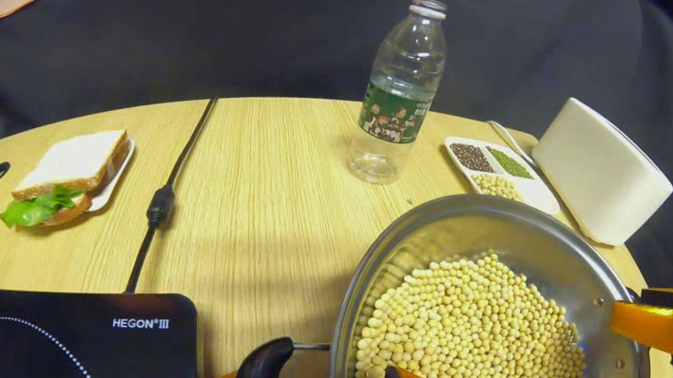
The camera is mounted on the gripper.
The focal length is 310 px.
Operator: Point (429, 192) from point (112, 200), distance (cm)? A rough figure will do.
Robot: 33
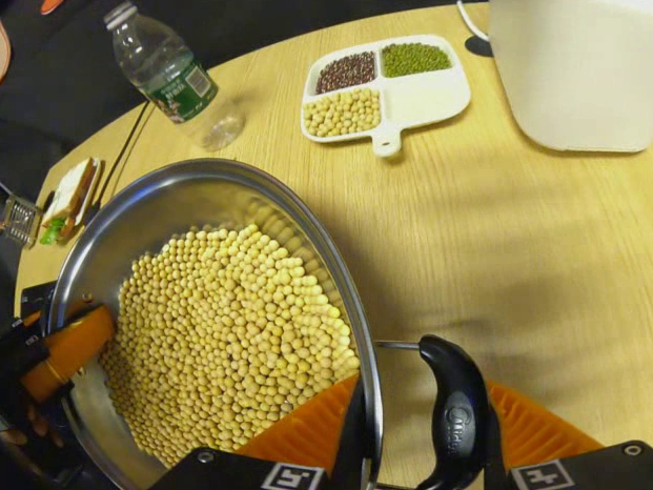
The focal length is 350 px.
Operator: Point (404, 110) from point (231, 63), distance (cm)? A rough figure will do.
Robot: 34
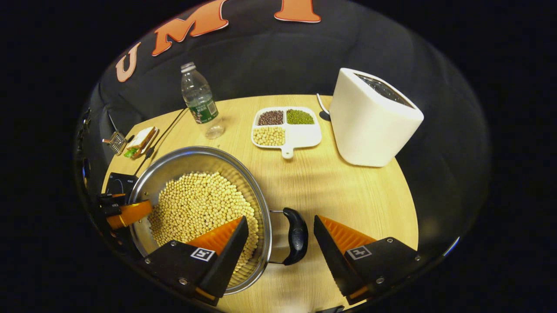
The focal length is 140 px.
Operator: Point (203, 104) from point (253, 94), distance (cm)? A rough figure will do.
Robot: 33
